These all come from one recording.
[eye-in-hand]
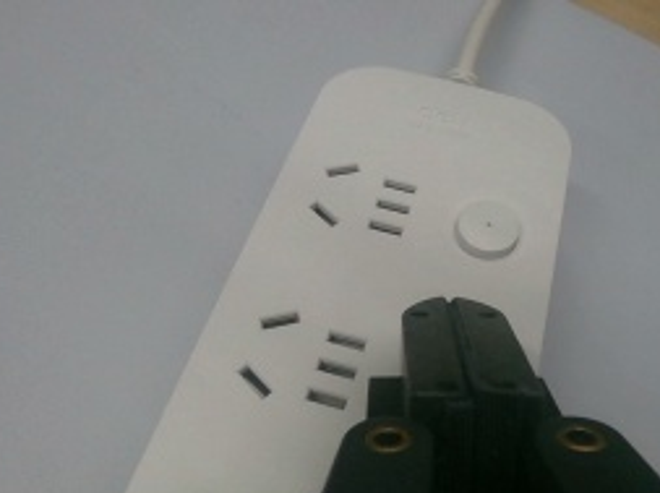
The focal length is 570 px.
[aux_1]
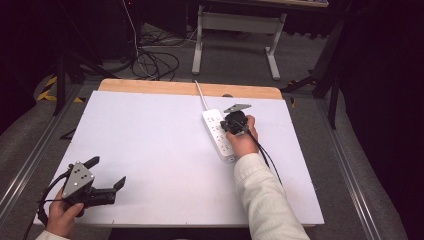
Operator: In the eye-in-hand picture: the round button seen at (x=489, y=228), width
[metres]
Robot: 0.015 m
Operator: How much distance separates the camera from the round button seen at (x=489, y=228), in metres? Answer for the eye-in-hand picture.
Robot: 0.127 m
